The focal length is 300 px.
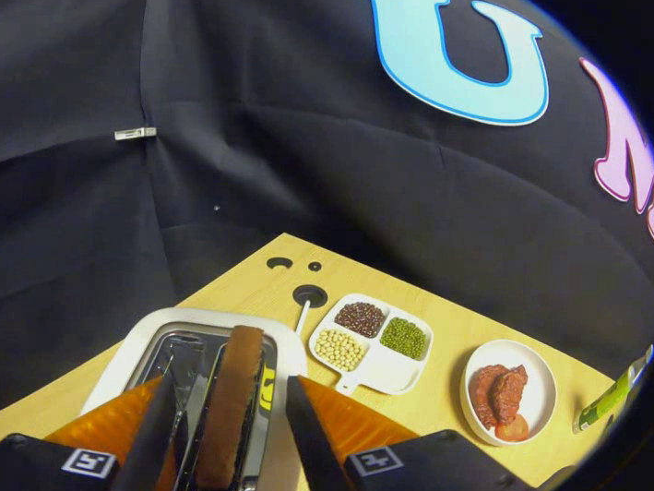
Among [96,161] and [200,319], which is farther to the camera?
[96,161]

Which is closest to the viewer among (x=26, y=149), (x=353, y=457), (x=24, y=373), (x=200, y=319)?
(x=353, y=457)

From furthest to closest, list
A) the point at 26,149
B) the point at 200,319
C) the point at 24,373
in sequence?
the point at 24,373 > the point at 26,149 > the point at 200,319

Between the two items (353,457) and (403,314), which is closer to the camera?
(353,457)

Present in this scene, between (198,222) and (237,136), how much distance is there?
27.0cm

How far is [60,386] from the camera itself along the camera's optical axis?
21.3cm

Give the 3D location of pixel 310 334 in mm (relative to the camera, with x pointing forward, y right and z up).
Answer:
(378, -17, -131)

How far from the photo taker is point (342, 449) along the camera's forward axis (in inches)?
3.00

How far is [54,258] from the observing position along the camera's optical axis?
0.44 metres

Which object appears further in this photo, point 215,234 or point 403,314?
point 215,234

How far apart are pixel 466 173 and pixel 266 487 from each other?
1.646 feet

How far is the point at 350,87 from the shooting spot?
1.474 ft

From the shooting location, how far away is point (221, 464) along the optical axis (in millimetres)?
82

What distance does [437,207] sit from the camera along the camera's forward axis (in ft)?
1.61

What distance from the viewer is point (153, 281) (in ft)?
2.21

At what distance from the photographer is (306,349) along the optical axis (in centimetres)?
35.0

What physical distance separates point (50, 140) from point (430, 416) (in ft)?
2.61

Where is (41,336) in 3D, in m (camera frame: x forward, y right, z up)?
(0.427, -0.633, -0.239)

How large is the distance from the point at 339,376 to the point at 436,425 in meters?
0.15

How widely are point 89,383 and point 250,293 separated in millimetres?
268

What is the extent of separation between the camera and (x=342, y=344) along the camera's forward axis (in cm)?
35.3

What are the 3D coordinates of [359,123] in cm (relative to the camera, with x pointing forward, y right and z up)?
(47.8, 6.8, 23.5)

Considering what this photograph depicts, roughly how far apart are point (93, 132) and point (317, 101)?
1.471 ft
